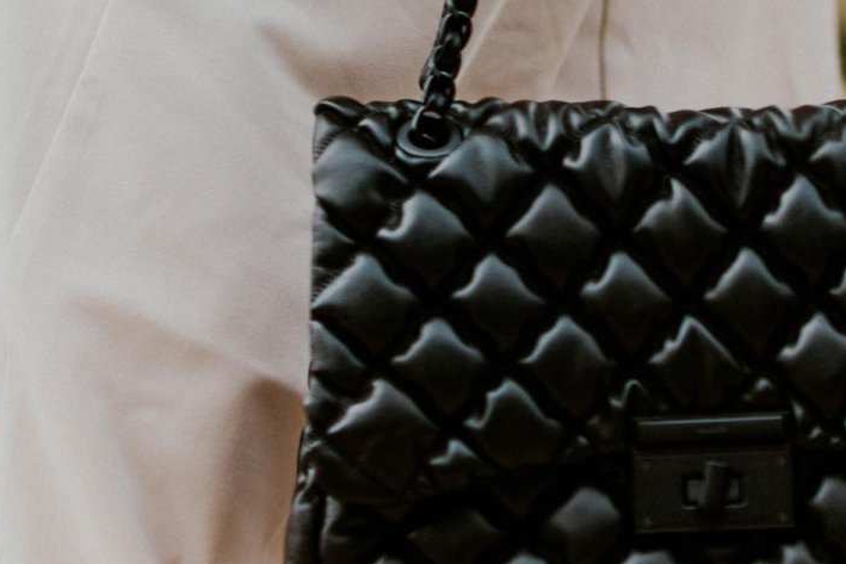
1. Which is closest to the camera between the metal hardware on bag at (712, 472) and the spot at pixel (738, 14)?
Should be the metal hardware on bag at (712, 472).
2. Distance of the spot at pixel (555, 253) from the lens? Use cm.
Its depth is about 113.3 centimeters.
3. What's the z-distance of the spot at pixel (240, 335) from the camera? Use cm.
Approximately 117.8 centimeters.
4. what is distance of the spot at pixel (501, 255) to the camera
Use cm.
113.5 centimeters.
5. Roughly how far is the metal hardware on bag at (712, 472) from the spot at pixel (501, 255) in the actual scene? Use cm.
That's roughly 11.9 centimeters.
